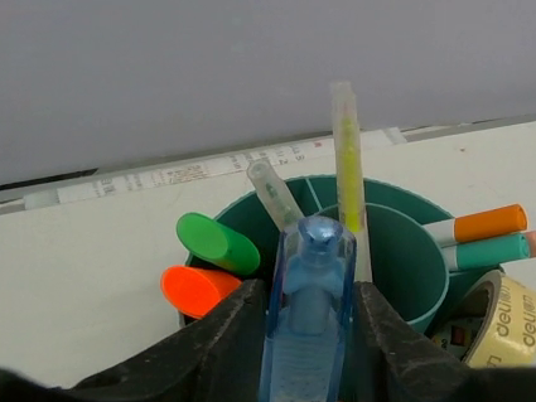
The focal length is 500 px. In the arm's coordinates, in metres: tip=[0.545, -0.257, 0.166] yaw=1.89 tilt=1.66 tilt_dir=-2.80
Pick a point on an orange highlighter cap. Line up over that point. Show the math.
Orange highlighter cap: at (193, 289)
Spot straight below the gripper: (306, 292)
Error right in the picture ≈ -0.038 m
Error up in the picture ≈ 0.020 m
Picture right, in the arm's axes = (cos(yaw), sin(yaw)) = (cos(1.89), sin(1.89)) = (-0.314, 0.949)
Picture up, in the arm's axes = (-sin(yaw), cos(yaw)) = (-0.949, -0.314)
Move = error right * picture right + error up * picture up = -0.038 * (-0.314, 0.949) + 0.020 * (-0.949, -0.314) = (-0.007, -0.042) m
Goal = tip + move = (0.545, -0.257) + (-0.007, -0.042) = (0.538, -0.299) m
Length of the move = sqrt((-0.007)^2 + (-0.042)^2) = 0.043 m
Lined up before the move (within 0.02 m)? 0.043 >= 0.02, so no
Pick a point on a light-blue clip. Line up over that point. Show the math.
Light-blue clip: at (307, 309)
Spot straight below the gripper: (306, 292)
Error right in the picture ≈ 0.000 m
Error up in the picture ≈ -0.014 m
Picture right, in the arm's axes = (cos(yaw), sin(yaw)) = (cos(1.89), sin(1.89)) = (-0.314, 0.949)
Picture up, in the arm's axes = (-sin(yaw), cos(yaw)) = (-0.949, -0.314)
Move = error right * picture right + error up * picture up = 0.000 * (-0.314, 0.949) + (-0.014) * (-0.949, -0.314) = (0.013, 0.004) m
Goal = tip + move = (0.545, -0.257) + (0.013, 0.004) = (0.558, -0.253) m
Length of the move = sqrt(0.013^2 + 0.004^2) = 0.014 m
Lined up before the move (within 0.02 m)? 0.014 < 0.02, so yes
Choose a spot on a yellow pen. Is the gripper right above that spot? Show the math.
Yellow pen: at (346, 156)
Spot straight below the gripper: (306, 292)
Error right in the picture ≈ 0.012 m
Error up in the picture ≈ 0.057 m
Picture right, in the arm's axes = (cos(yaw), sin(yaw)) = (cos(1.89), sin(1.89)) = (-0.314, 0.949)
Picture up, in the arm's axes = (-sin(yaw), cos(yaw)) = (-0.949, -0.314)
Move = error right * picture right + error up * picture up = 0.012 * (-0.314, 0.949) + 0.057 * (-0.949, -0.314) = (-0.058, -0.007) m
Goal = tip + move = (0.545, -0.257) + (-0.058, -0.007) = (0.487, -0.264) m
Length of the move = sqrt((-0.058)^2 + (-0.007)^2) = 0.058 m
Lined up (within 0.02 m)? 0.058 >= 0.02, so no
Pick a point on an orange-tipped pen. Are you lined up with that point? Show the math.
Orange-tipped pen: at (486, 226)
Spot straight below the gripper: (306, 292)
Error right in the picture ≈ 0.081 m
Error up in the picture ≈ 0.064 m
Picture right, in the arm's axes = (cos(yaw), sin(yaw)) = (cos(1.89), sin(1.89)) = (-0.314, 0.949)
Picture up, in the arm's axes = (-sin(yaw), cos(yaw)) = (-0.949, -0.314)
Move = error right * picture right + error up * picture up = 0.081 * (-0.314, 0.949) + 0.064 * (-0.949, -0.314) = (-0.086, 0.057) m
Goal = tip + move = (0.545, -0.257) + (-0.086, 0.057) = (0.459, -0.200) m
Length of the move = sqrt((-0.086)^2 + 0.057^2) = 0.103 m
Lined up (within 0.02 m)? 0.103 >= 0.02, so no
